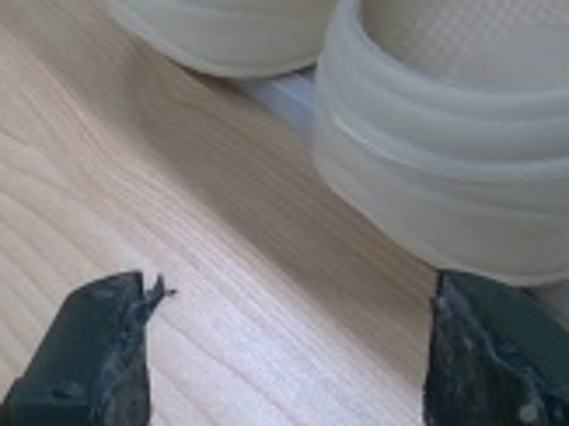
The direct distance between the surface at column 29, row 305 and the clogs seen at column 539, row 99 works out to 5.6 inches.
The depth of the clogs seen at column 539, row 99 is 6.0 inches.
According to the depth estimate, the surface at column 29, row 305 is 8.3 inches from the camera.
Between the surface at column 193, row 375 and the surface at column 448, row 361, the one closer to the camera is the surface at column 448, row 361.
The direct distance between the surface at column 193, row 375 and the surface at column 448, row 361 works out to 4.2 inches.
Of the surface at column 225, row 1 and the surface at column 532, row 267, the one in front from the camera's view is the surface at column 532, row 267.
